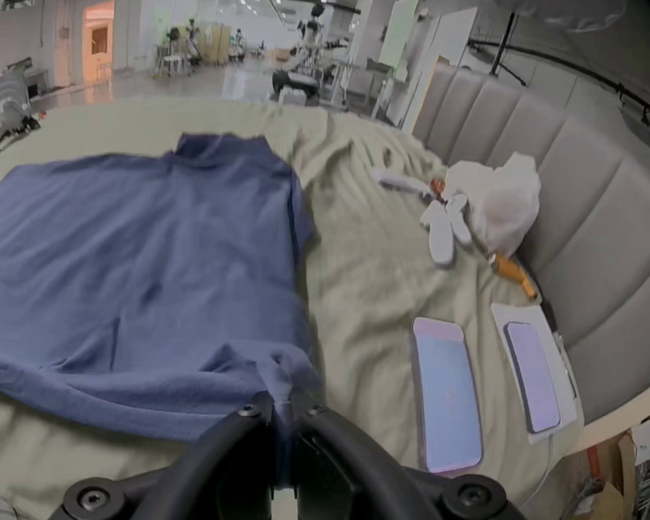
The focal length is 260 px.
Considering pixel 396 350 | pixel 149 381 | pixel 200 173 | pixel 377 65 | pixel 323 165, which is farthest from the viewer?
pixel 377 65

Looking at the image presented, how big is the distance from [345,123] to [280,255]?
71.9cm

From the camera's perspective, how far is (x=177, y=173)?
351 mm

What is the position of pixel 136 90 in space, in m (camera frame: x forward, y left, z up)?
(2.866, 2.904, 2.894)

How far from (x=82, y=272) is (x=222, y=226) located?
17.1cm

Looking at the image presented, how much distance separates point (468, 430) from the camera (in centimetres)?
19.1

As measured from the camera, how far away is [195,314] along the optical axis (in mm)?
202

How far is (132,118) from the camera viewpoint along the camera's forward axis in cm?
52.4

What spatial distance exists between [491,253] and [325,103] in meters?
3.678

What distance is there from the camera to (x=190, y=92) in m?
2.873

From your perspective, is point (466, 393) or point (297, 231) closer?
point (466, 393)

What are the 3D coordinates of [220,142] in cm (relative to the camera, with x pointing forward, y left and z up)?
(38.9, 17.0, 20.5)

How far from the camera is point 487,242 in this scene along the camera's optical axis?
16.99 inches

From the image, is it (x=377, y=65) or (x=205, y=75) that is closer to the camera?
(x=377, y=65)

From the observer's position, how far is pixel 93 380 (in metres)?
0.119

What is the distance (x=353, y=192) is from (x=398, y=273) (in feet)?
0.591

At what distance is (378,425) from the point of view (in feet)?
0.612

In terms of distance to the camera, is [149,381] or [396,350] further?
[396,350]

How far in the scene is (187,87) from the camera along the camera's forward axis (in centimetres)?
313.9

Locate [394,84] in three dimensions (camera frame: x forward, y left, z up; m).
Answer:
(3.307, -1.134, 2.641)

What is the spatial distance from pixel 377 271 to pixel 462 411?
0.189 metres

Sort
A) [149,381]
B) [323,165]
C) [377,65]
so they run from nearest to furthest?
[149,381], [323,165], [377,65]

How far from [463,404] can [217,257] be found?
29.5 cm
